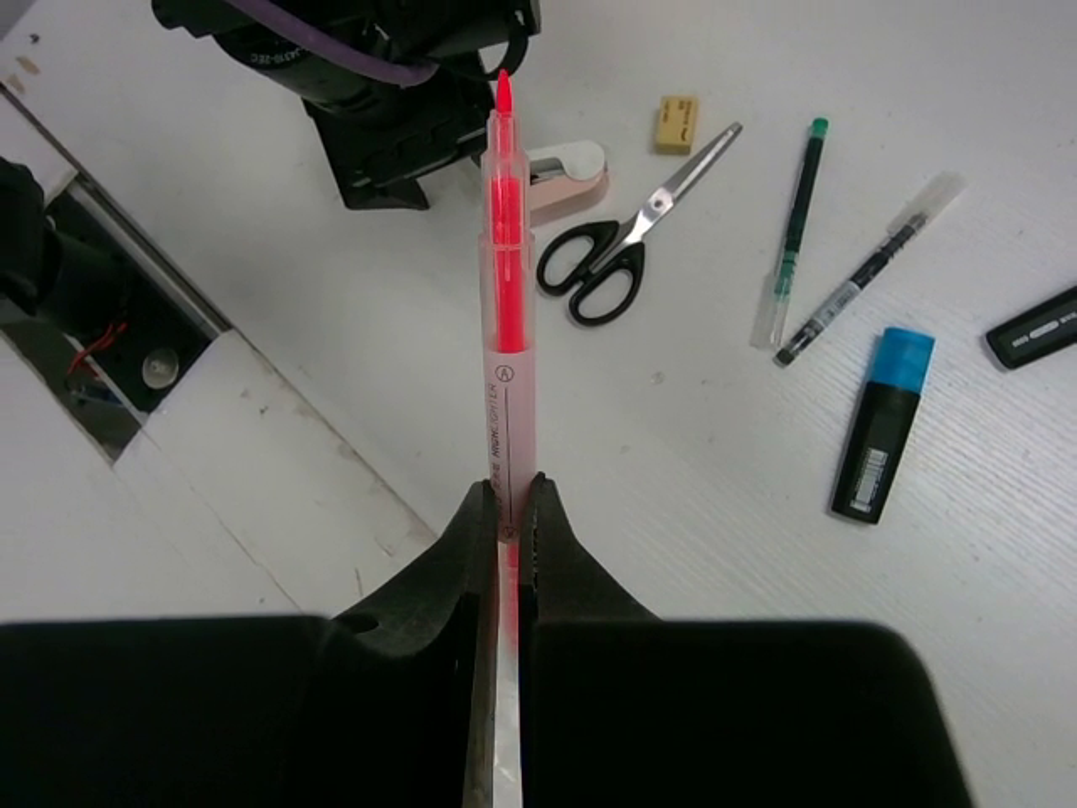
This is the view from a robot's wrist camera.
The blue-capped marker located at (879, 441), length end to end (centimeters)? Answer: About 10.5 cm.
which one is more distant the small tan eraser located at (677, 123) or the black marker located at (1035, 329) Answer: I think the small tan eraser.
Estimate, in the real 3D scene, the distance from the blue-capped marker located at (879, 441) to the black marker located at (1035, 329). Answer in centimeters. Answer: My estimate is 9.8 cm.
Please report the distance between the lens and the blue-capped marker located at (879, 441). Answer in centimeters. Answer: About 34.5 cm.
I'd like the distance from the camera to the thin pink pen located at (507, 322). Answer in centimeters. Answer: It's 12.0 cm away.
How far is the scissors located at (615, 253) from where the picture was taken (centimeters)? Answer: Roughly 40.7 cm.
